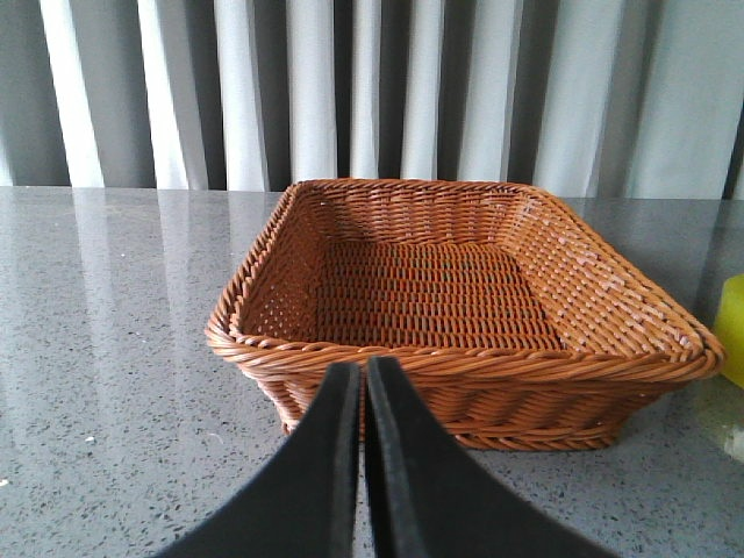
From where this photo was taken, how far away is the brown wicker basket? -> 15.9 inches
